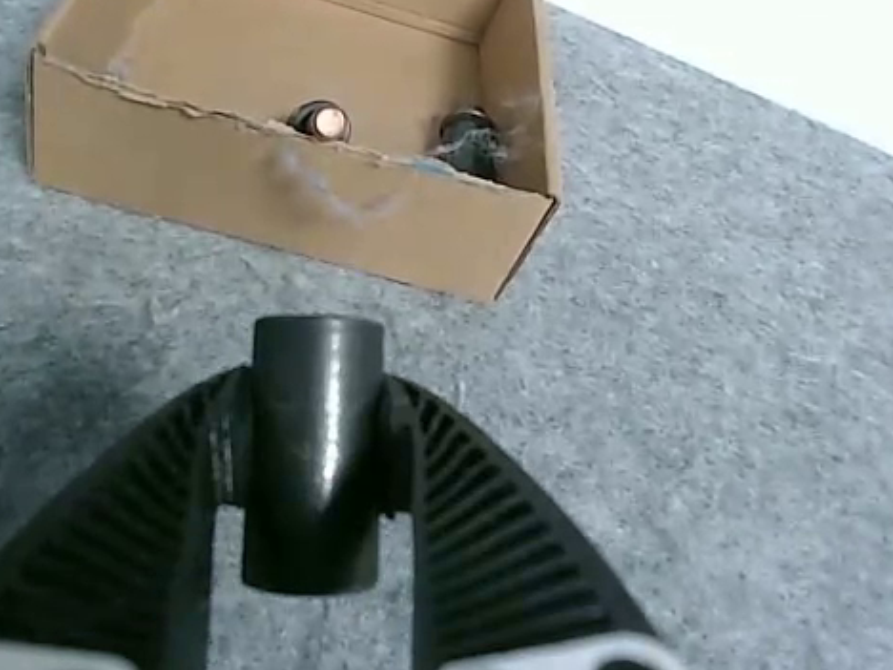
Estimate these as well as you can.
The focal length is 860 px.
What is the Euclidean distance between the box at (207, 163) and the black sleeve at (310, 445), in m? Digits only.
0.140
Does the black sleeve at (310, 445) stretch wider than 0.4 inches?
Yes.
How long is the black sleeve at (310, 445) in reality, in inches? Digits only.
1.4
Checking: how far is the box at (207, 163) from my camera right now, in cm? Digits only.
24.3
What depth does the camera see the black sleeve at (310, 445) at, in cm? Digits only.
11.7
